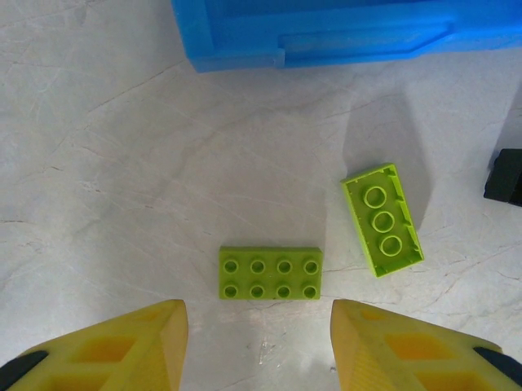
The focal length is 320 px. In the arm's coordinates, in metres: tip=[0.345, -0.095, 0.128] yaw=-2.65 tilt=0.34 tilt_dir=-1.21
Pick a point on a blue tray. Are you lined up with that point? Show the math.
Blue tray: pixel (227, 34)
Going straight down, the gripper lands at: (249, 233)
Gap right in the image ≈ -0.009 m
Gap up in the image ≈ 0.097 m
Image right, in the arm's axes = (cos(yaw), sin(yaw)) = (cos(-2.65), sin(-2.65)) = (-0.882, -0.472)
Image up, in the arm's axes = (-sin(yaw), cos(yaw)) = (0.472, -0.882)
Move = gap right · image right + gap up · image up = -0.009 · (-0.882, -0.472) + 0.097 · (0.472, -0.882) = (0.054, -0.081) m
Goal = tip + move = (0.345, -0.095) + (0.054, -0.081) = (0.399, -0.176) m
Length of the move = √(0.054² + (-0.081)²) = 0.097 m
Lined up (within 0.02 m)? 0.097 ≥ 0.02, so no
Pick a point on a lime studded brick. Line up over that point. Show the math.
Lime studded brick: pixel (254, 273)
Going straight down, the gripper lands at: (249, 233)
Gap right in the image ≈ 0.003 m
Gap up in the image ≈ -0.022 m
Image right, in the arm's axes = (cos(yaw), sin(yaw)) = (cos(-2.65), sin(-2.65)) = (-0.882, -0.472)
Image up, in the arm's axes = (-sin(yaw), cos(yaw)) = (0.472, -0.882)
Move = gap right · image right + gap up · image up = 0.003 · (-0.882, -0.472) + (-0.022) · (0.472, -0.882) = (-0.013, 0.018) m
Goal = tip + move = (0.345, -0.095) + (-0.013, 0.018) = (0.332, -0.077) m
Length of the move = √((-0.013)² + 0.018²) = 0.022 m
Lined up already (within 0.02 m)? 0.022 ≥ 0.02, so no
